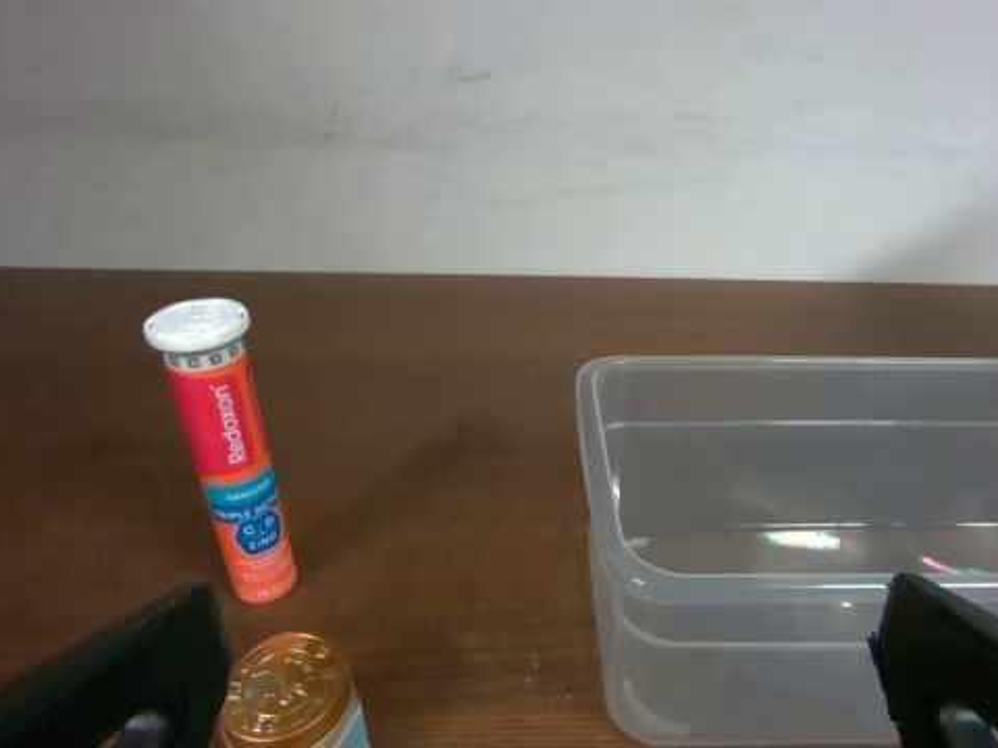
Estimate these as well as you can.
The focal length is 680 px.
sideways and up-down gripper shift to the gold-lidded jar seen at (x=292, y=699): left: 8 cm, down: 11 cm
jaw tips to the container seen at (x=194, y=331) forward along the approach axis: 15 cm
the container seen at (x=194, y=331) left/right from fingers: left: 13 cm
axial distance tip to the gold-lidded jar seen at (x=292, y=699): 7 cm
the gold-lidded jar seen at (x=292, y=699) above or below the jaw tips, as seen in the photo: below
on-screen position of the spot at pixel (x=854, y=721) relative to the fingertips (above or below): below
